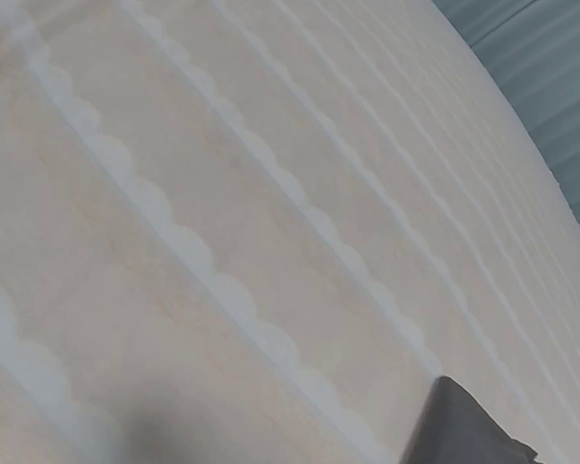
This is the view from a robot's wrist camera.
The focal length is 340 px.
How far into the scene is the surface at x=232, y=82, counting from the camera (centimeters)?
23 centimeters.
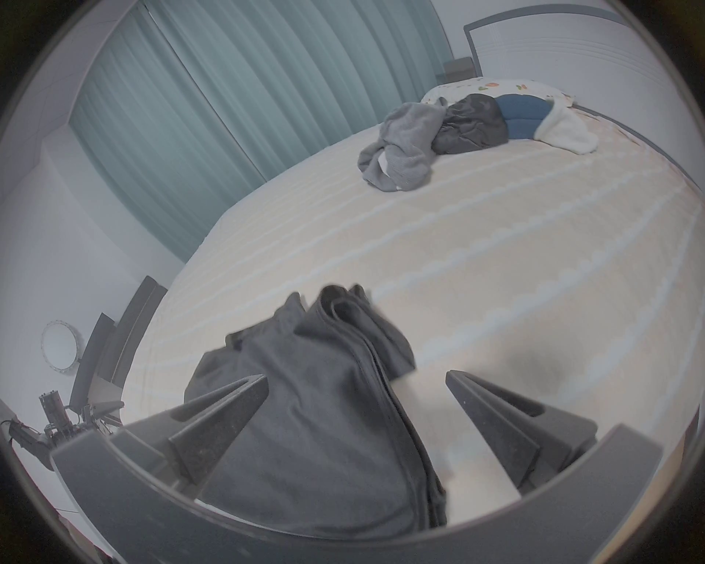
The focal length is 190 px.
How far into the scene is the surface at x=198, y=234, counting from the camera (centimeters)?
169 centimeters.
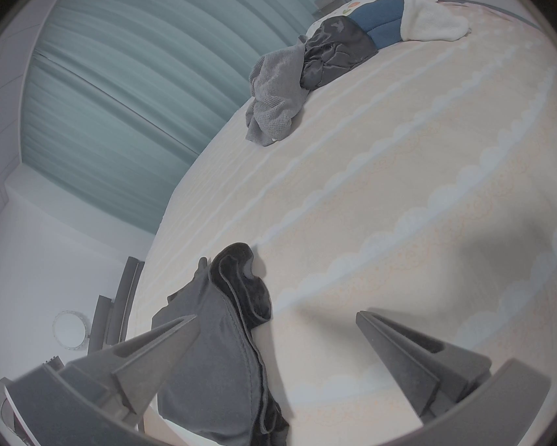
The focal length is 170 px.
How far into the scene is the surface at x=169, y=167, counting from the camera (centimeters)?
151 centimeters.
